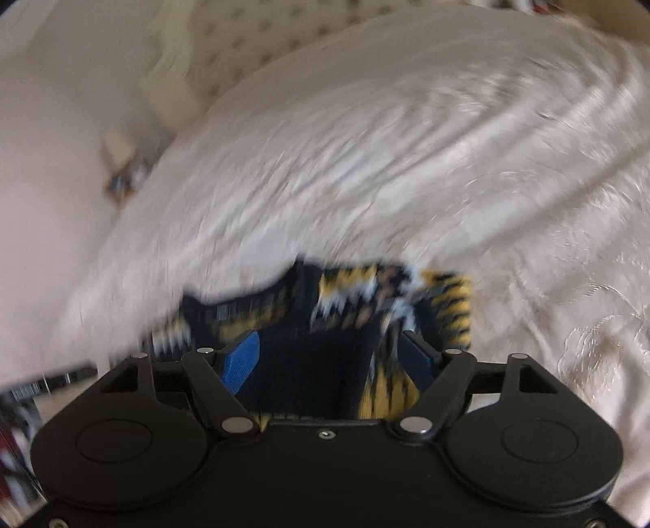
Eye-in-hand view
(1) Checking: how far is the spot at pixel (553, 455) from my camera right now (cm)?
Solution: 3.7 cm
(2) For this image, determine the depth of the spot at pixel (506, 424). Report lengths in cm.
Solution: 5.1 cm
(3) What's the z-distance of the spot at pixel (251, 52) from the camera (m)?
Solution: 1.129 m
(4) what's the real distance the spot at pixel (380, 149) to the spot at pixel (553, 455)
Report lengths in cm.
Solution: 41.0 cm
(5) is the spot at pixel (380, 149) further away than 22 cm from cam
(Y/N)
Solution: Y
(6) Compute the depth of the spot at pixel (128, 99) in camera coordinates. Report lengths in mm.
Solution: 1254 mm
